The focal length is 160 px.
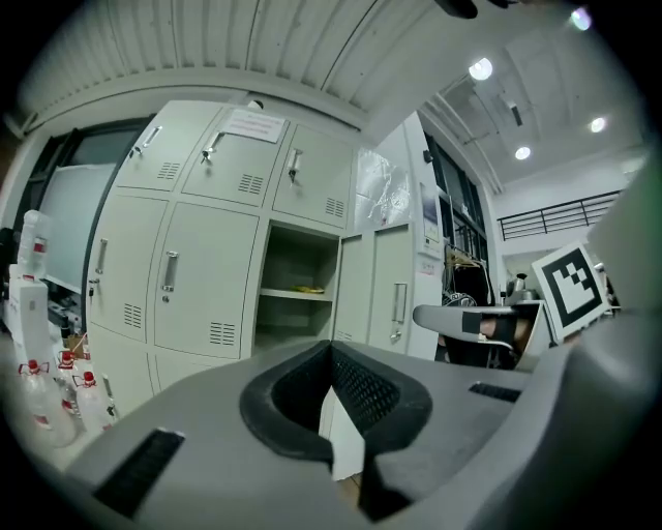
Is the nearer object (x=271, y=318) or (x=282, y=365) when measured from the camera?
(x=282, y=365)

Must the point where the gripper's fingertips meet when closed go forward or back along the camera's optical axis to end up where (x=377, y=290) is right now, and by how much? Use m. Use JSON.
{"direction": "forward", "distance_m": 0.297}

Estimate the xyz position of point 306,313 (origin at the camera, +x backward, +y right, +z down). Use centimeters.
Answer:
(-87.6, -14.0, 27.9)

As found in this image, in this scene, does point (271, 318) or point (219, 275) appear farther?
point (271, 318)

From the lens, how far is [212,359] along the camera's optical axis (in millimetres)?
337

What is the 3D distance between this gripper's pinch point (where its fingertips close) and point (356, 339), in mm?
353

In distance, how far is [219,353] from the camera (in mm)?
349

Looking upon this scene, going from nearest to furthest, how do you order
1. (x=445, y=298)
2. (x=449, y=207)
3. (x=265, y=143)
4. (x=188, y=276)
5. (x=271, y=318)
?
(x=188, y=276)
(x=265, y=143)
(x=271, y=318)
(x=445, y=298)
(x=449, y=207)

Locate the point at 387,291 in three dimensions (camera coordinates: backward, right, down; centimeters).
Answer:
(-38.0, 14.3, 6.7)

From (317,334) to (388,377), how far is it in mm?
741

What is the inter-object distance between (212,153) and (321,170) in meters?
0.388

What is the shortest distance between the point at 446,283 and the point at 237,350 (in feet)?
6.672

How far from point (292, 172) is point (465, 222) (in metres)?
4.179

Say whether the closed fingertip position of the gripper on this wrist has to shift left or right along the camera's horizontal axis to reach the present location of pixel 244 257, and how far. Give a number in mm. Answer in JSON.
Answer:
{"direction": "left", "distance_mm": 251}

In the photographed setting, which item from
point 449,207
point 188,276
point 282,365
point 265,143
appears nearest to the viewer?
point 282,365

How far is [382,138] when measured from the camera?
1.302 metres

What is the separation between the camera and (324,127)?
1130 mm

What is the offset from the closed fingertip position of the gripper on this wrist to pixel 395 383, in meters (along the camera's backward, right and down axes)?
(0.055, 0.020, -0.002)

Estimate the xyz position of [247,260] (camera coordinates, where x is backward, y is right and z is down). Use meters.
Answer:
(-0.411, -0.235, -0.013)

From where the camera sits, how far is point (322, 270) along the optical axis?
81.1 centimetres

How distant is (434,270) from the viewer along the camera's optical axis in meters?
1.566

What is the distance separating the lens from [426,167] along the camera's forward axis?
5.852ft

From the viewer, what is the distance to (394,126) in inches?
44.75

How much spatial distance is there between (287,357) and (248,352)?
16.36 inches

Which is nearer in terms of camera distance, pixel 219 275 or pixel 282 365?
pixel 282 365

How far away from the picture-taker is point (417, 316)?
6.45 inches

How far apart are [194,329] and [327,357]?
0.450m
